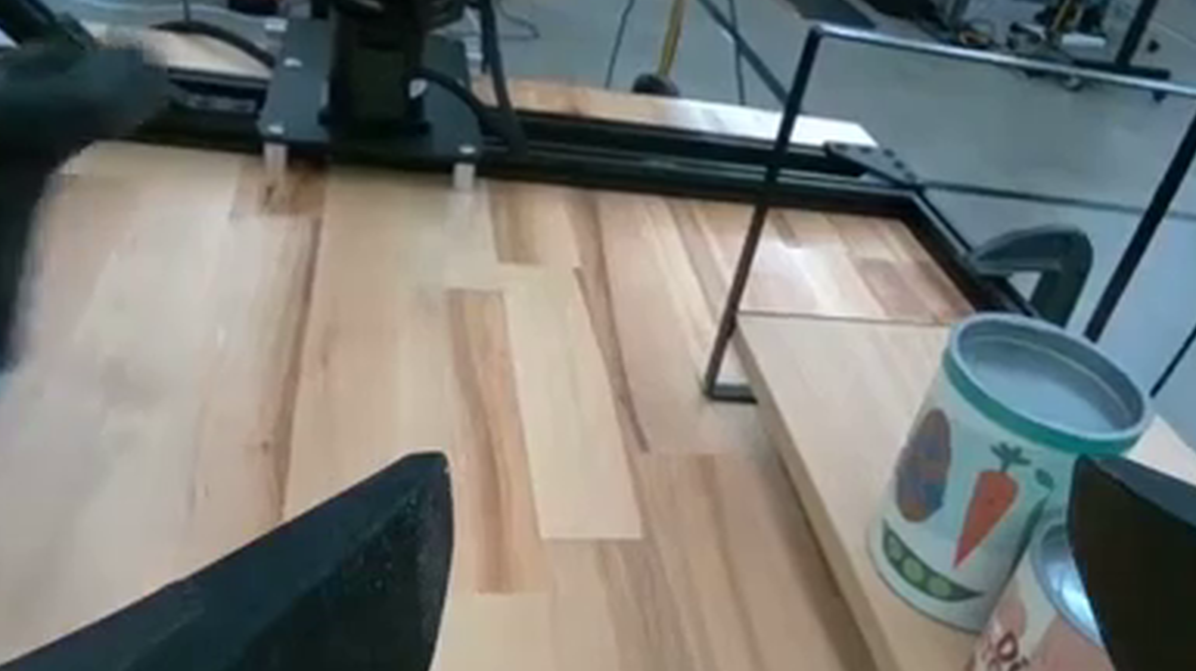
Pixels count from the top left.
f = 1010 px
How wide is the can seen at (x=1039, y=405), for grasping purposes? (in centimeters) around 4.9 cm
